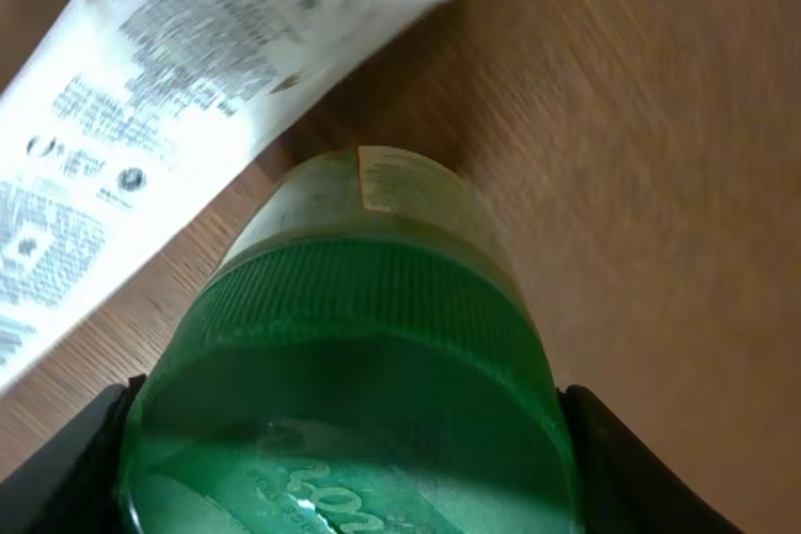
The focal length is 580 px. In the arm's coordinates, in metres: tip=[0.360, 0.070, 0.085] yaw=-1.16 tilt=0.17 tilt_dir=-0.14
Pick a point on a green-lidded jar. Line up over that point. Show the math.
Green-lidded jar: at (344, 412)
Spot straight below the gripper: (311, 239)
Gap right in the image: about -0.001 m
Gap up in the image: about 0.019 m, ignoring height (the point only appears below the landing spot because of the viewpoint)
Image right, in the arm's axes = (cos(yaw), sin(yaw)) = (cos(-1.16), sin(-1.16)) = (0.399, -0.917)
Image up, in the arm's axes = (-sin(yaw), cos(yaw)) = (0.917, 0.399)
Move = gap right * image right + gap up * image up = -0.001 * (0.399, -0.917) + 0.019 * (0.917, 0.399) = (0.017, 0.008) m
New position = tip + move = (0.360, 0.070) + (0.017, 0.008) = (0.377, 0.078) m
Length of the move = sqrt(0.017^2 + 0.008^2) = 0.019 m
Lined up to begin with (within 0.02 m)? 0.019 < 0.02, so yes
